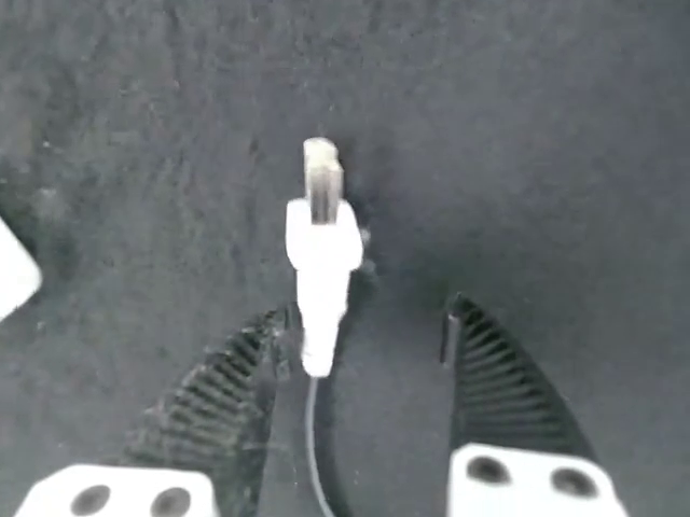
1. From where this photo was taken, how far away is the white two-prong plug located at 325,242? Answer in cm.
Approximately 10.6 cm.
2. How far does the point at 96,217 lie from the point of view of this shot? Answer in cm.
Its depth is about 11.7 cm.
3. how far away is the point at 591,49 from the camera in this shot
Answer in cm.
10.4 cm, roughly.
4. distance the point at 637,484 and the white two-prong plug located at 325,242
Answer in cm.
Somewhere around 12.9 cm.
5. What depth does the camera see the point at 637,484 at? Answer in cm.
Looks like 15.1 cm.
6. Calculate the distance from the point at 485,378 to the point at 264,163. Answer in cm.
6.6 cm or so.
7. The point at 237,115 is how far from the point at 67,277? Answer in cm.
6.0 cm or so.
